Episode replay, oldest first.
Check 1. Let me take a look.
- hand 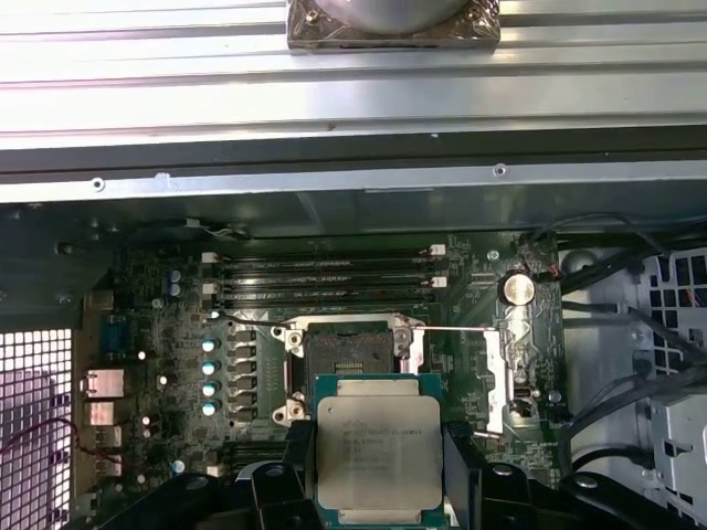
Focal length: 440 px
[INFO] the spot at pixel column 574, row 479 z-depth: 10.5 cm
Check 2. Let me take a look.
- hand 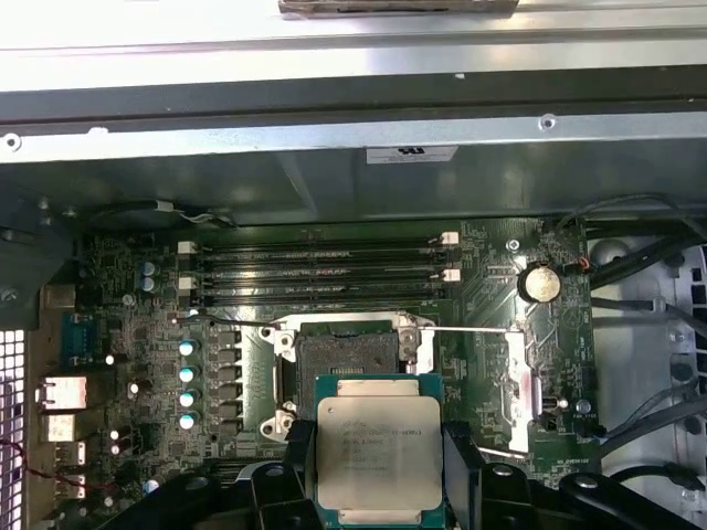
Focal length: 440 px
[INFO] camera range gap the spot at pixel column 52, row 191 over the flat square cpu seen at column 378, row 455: 3.1 cm
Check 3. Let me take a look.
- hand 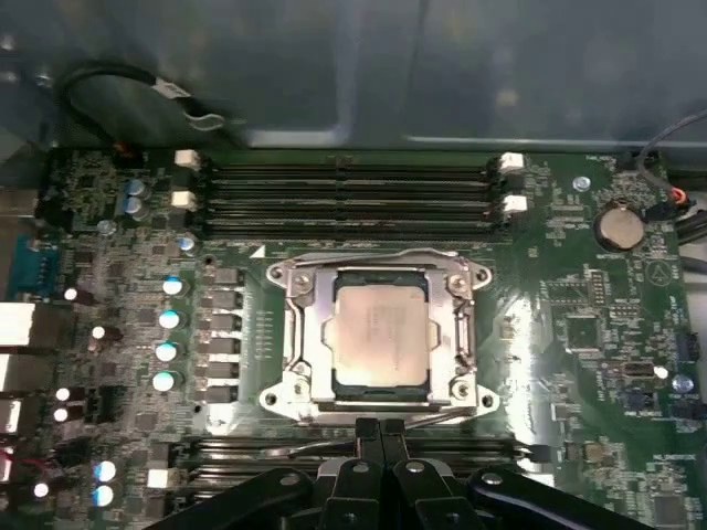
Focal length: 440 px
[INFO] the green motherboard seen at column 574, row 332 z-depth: 19.7 cm
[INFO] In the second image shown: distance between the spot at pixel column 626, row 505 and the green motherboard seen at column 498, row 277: 16.9 cm
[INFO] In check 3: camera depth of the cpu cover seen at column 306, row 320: 19.2 cm
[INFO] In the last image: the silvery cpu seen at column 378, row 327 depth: 18.9 cm
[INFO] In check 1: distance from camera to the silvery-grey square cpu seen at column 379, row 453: 15.0 cm
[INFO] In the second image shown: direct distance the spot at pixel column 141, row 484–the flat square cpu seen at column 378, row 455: 17.3 cm
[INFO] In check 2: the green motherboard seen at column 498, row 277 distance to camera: 25.6 cm
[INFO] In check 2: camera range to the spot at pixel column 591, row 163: 15.7 cm
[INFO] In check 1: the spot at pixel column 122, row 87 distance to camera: 33.4 cm
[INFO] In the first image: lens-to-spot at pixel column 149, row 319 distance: 29.6 cm
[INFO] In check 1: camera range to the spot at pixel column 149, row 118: 33.1 cm
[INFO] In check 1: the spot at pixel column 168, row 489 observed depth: 10.3 cm
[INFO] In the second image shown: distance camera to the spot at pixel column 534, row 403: 20.1 cm
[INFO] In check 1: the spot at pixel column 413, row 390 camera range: 15.5 cm
